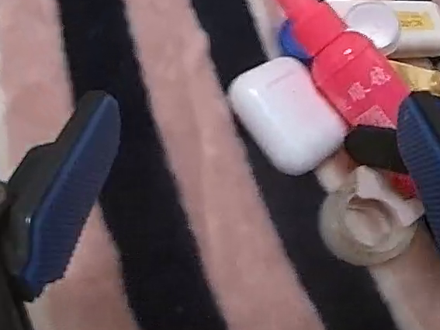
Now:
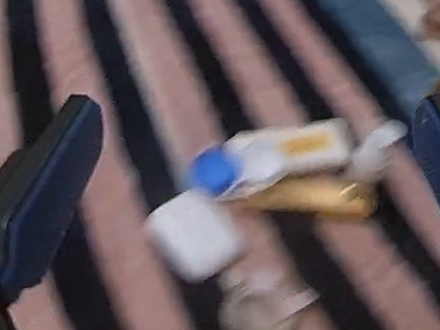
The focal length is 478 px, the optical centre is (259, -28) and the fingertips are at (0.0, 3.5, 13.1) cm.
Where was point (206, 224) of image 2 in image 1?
[300, 100]
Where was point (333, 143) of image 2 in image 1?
[435, 24]
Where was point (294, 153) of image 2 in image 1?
[400, 26]
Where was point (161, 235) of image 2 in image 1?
[246, 110]
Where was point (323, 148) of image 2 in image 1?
[425, 29]
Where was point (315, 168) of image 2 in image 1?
[414, 50]
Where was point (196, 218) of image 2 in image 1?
[288, 93]
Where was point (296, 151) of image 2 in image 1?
[400, 25]
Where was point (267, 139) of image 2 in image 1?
[369, 6]
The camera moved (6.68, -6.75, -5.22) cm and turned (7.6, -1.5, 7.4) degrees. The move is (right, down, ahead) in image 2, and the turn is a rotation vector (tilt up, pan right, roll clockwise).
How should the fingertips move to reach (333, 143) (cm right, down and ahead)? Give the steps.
Same point in image 1: (435, 24)
Lens distortion: large, but it has little effect on this depth
With the camera's turn undone = (435, 24) rotated by (-7.6, 1.5, -7.4) degrees = (463, 65)
Disparity in x = 463 - 333 = 130 px
Pixels from centre = 463 - 259 = 204 px
Depth = (focal length * move right - pixels from centre * move ahead) / disparity = (478 * 6.68 - 204 * (-5.22)) / 130 = (3193.04 - (-1064.88)) / 130 = 4257.92 / 130 = 32.8 cm
Right of the camera: about 5.3 cm
Down from the camera: about 12.4 cm
From the fingertips = (right, down, depth) - fingertips = (5.3, 12.4, 32.8) - (0.0, 3.5, 13.1) = (5.3, 8.9, 19.7) cm
Would closing now pinch that exact spot? no
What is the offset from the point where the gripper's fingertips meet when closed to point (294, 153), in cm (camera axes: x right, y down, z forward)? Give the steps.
Same point in image 1: (400, 26)
Lens distortion: large, but it has little effect on this depth
With the camera's turn undone = (400, 26) rotated by (-7.6, 1.5, -7.4) degrees = (427, 72)
Disparity in x = 427 - 294 = 133 px
Pixels from centre = 427 - 259 = 168 px
Depth = (focal length * move right - pixels from centre * move ahead) / disparity = (478 * 6.68 - 168 * (-5.22)) / 133 = (3193.04 - (-876.96)) / 133 = 4070 / 133 = 30.6 cm
Right of the camera: about 2.4 cm
Down from the camera: about 12.2 cm
From the fingertips = (right, down, depth) - fingertips = (2.4, 12.2, 30.6) - (0.0, 3.5, 13.1) = (2.4, 8.7, 17.5) cm
Would closing now pinch that exact spot? no
